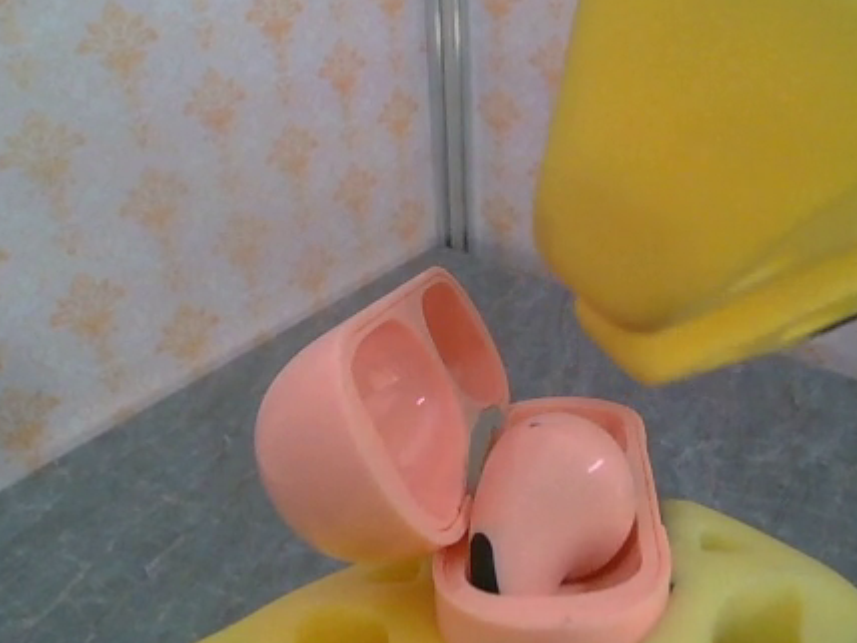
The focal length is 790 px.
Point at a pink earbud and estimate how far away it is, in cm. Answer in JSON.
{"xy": [555, 499], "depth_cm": 6.8}
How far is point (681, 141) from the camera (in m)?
0.062
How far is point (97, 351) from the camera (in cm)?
61.3
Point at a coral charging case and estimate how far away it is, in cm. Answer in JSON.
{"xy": [333, 477], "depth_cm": 6.1}
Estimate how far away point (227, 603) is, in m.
0.476
